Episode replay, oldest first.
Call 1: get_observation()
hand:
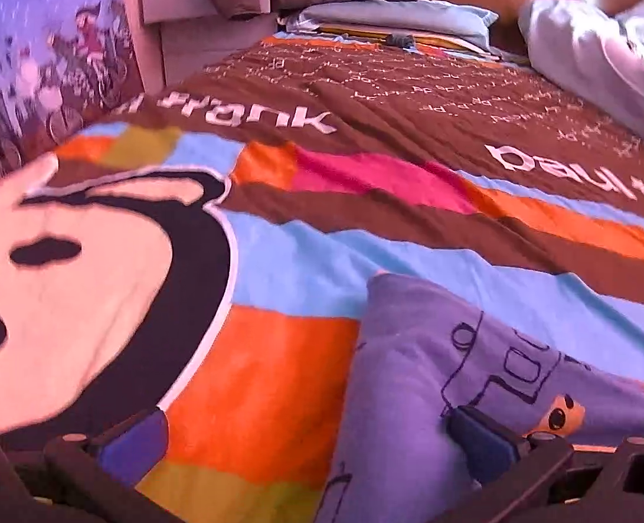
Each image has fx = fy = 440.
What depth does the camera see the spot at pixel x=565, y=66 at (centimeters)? Close to 88.2cm.
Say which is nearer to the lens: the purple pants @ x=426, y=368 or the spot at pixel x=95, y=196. The purple pants @ x=426, y=368 are nearer the lens.
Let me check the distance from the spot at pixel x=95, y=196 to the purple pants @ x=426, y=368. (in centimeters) Around 26.0cm, point to point.
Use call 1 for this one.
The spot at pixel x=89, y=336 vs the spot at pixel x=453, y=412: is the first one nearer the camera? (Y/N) N
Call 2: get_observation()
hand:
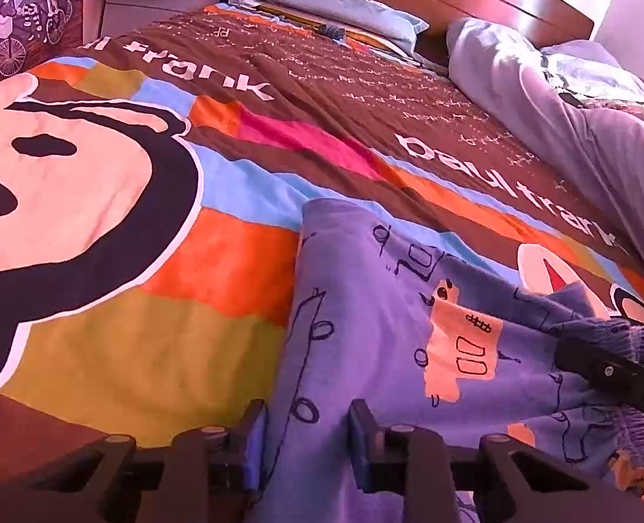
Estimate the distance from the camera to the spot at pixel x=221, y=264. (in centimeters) Looks like 23.6cm.
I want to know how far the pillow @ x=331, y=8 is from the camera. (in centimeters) The pillow @ x=331, y=8 sits about 128.7cm away.
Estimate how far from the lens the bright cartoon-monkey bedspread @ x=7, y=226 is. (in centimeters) I'd estimate 18.6cm.
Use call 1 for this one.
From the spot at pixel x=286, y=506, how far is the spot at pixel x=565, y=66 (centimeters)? Just about 112.5cm.
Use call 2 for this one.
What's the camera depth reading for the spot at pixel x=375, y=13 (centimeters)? Depth: 134.2cm.
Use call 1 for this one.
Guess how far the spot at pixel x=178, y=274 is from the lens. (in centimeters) About 22.7cm.
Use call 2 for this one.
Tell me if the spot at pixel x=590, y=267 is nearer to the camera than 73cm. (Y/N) Y
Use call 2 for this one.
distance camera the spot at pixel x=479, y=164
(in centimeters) 60.9cm, roughly.
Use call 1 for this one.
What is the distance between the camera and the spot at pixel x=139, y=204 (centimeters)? Its depth is about 28.5cm.
